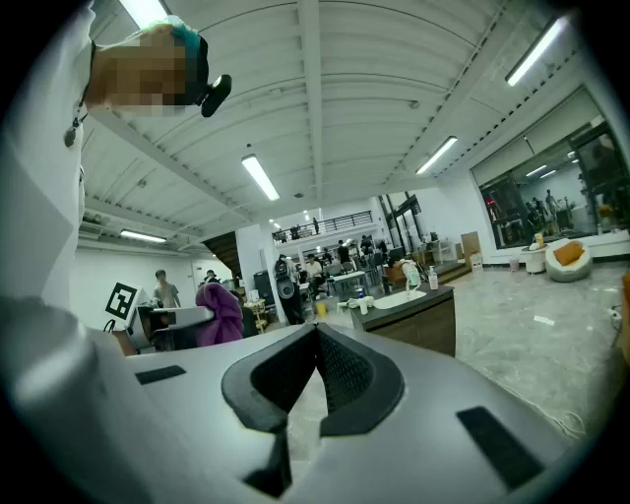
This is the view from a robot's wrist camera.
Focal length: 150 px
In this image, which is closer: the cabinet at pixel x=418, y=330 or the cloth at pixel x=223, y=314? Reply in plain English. the cloth
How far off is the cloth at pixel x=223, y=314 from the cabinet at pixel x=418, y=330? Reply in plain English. 1.20 meters or so.
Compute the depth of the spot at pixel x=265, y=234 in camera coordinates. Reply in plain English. Somewhere near 3.56 meters.
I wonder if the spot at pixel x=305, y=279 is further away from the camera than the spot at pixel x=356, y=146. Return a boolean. true
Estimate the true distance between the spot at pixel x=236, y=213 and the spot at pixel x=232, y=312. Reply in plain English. My estimate is 3.37 meters.
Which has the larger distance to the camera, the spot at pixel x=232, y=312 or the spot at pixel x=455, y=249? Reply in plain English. The spot at pixel x=455, y=249 is further away.
